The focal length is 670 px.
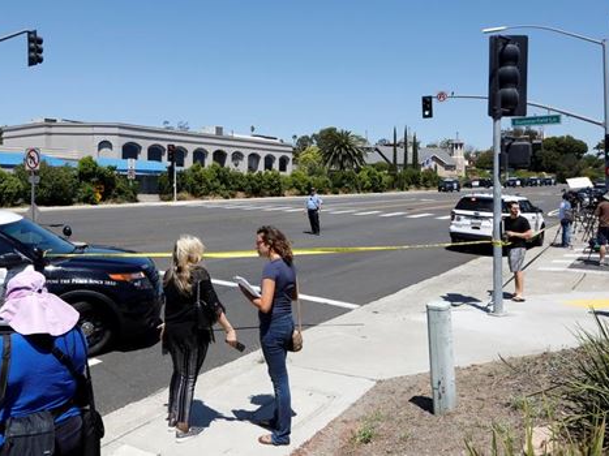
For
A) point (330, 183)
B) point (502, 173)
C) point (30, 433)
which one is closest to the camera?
point (30, 433)

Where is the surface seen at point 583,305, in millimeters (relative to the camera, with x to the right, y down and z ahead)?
(4352, 1212, 10598)

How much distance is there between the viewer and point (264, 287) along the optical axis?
516cm

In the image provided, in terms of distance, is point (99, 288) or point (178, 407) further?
point (99, 288)

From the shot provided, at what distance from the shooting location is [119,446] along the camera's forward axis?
5.12 metres

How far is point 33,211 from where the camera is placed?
14958 mm

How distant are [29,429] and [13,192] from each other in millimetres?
37758

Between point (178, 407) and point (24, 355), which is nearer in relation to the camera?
point (24, 355)

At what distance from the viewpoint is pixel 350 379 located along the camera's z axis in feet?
22.1

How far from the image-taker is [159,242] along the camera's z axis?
19.8 metres

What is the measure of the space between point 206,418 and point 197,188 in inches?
1856

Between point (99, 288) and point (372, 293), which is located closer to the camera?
point (99, 288)

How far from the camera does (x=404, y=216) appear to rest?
34.7m

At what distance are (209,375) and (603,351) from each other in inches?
153

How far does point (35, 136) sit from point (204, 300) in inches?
2926

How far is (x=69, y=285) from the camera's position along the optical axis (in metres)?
7.19

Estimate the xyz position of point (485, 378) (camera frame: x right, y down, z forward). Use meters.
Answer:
(1.70, 1.42, 6.35)

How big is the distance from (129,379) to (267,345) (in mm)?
2354

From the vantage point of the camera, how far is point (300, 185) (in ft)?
215

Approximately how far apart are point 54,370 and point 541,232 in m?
20.1

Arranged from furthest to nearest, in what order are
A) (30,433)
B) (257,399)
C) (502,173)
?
(502,173), (257,399), (30,433)

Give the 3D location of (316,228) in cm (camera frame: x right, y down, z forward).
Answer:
(42, 2, 2435)

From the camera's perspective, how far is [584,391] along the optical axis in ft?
15.9
